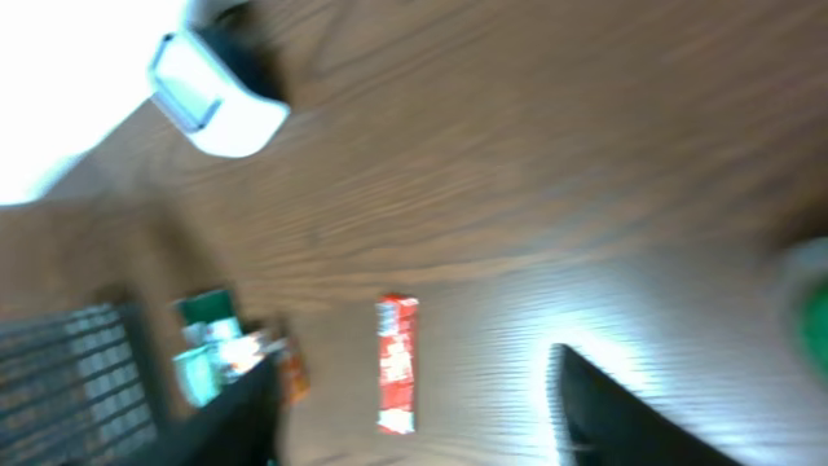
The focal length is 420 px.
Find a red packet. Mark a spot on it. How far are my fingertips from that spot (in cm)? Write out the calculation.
Where the fingertips would meet: at (409, 385), depth ≈ 9.5 cm
Red packet: at (395, 304), depth ≈ 41.8 cm
Forward = object depth − fingertip depth = 41.8 − 9.5 = 32.3 cm
Right of the fingertips ≈ -1.5 cm
Down from the fingertips ≈ 3.8 cm
Straight-line distance = √(forward² + right² + down²) = √(32.3² + (-1.5)² + 3.8²) = 32.6 cm
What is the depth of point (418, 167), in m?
0.381
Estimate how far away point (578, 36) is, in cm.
29.3
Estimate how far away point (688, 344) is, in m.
0.291
